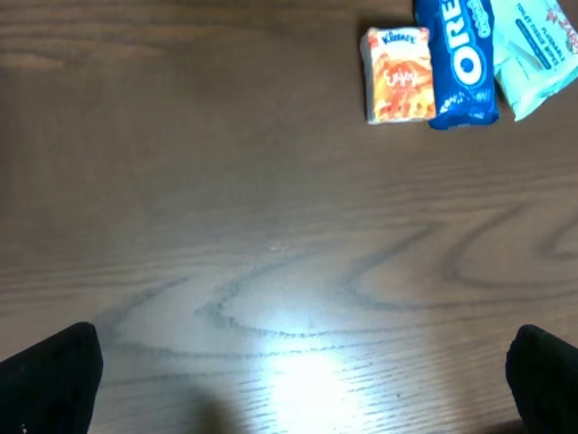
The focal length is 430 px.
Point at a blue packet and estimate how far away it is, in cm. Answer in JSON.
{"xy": [453, 1], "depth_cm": 34.1}
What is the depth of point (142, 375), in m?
0.353
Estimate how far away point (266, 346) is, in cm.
36.6
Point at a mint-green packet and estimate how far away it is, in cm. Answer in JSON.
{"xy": [541, 61], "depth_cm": 34.8}
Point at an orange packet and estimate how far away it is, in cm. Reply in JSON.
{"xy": [394, 48], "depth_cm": 33.6}
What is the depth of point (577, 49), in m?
0.348
